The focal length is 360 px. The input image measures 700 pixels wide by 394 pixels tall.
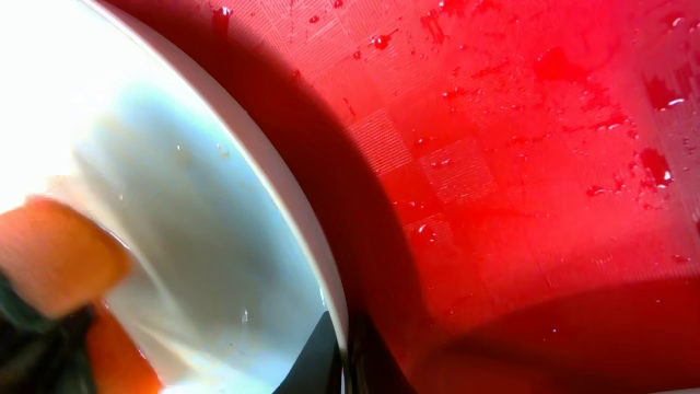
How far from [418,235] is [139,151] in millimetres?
76

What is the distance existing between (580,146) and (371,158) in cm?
3.8

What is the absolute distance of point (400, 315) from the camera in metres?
0.09

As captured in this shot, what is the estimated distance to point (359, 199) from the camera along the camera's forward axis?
0.263 feet

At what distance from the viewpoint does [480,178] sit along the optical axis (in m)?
0.07

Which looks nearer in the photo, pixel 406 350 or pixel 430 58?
pixel 430 58

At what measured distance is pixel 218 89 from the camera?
8.0 centimetres

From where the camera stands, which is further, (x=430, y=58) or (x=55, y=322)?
(x=55, y=322)

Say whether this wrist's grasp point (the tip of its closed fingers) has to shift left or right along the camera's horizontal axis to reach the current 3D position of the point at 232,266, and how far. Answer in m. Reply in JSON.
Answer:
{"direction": "left", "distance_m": 0.032}

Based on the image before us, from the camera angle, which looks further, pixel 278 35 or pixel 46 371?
pixel 46 371

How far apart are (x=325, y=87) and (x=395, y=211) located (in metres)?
0.03

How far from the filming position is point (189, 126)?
85 mm

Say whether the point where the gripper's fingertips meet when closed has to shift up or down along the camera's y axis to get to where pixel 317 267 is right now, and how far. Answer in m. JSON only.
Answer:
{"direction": "up", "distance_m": 0.018}

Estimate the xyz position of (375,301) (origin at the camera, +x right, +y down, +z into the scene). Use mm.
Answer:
(7, 27, 91)

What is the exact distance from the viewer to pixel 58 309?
11.1 centimetres

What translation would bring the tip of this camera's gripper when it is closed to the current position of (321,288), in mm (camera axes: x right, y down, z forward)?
(-6, -13, -12)

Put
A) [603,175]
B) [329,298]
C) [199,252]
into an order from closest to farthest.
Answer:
[603,175] < [329,298] < [199,252]

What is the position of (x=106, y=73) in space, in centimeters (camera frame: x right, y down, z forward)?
(-6.0, -3.1, 8.8)

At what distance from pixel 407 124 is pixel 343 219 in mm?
27

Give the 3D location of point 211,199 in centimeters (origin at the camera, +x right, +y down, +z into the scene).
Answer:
(-3.5, 0.1, 9.2)

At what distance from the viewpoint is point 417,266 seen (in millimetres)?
82

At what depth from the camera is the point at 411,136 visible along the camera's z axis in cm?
7.0

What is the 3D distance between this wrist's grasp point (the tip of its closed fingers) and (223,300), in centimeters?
4.0

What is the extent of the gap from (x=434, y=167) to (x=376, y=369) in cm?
3.9

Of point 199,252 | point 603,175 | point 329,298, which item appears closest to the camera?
point 603,175

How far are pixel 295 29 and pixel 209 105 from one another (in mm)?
25

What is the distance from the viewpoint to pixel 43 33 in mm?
91
